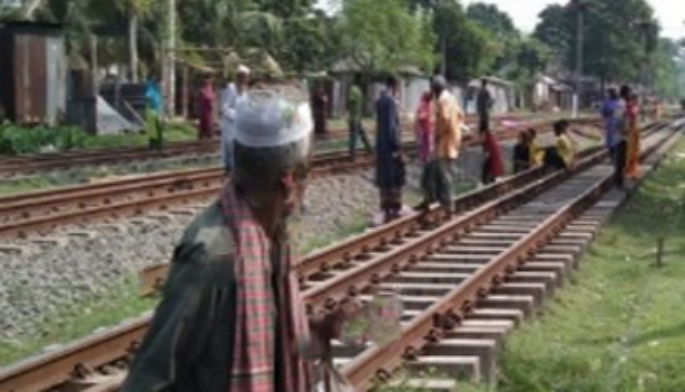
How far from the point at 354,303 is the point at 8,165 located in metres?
19.6

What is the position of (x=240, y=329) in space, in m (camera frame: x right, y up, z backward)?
(-0.23, -0.30, -2.82)

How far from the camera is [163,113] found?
39.2 metres

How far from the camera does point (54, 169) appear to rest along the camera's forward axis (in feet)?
73.4

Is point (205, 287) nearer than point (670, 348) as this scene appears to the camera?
Yes

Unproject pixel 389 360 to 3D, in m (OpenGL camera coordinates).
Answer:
(0.29, -1.01, -7.65)

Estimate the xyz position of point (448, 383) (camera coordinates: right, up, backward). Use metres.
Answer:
(0.62, -1.09, -7.25)

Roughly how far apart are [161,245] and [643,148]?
2961 centimetres

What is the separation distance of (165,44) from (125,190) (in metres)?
28.7

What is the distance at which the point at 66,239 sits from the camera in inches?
519

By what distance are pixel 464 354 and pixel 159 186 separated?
11.1 metres

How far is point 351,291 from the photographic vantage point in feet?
34.2

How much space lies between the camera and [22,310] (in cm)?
1015

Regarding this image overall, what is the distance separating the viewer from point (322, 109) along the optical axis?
106ft

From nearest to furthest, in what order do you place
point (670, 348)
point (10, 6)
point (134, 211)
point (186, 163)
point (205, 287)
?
point (205, 287) < point (670, 348) < point (134, 211) < point (186, 163) < point (10, 6)

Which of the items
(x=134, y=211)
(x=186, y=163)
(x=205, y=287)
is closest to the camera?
(x=205, y=287)

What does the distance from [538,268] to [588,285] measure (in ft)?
2.43

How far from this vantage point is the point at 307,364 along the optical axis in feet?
10.0

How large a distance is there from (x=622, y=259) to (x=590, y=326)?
14.5ft

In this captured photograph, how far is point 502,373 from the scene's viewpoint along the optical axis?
837 cm

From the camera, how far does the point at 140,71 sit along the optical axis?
51929 millimetres

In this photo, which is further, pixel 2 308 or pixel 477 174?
pixel 477 174

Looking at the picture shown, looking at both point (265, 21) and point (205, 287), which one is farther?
point (265, 21)
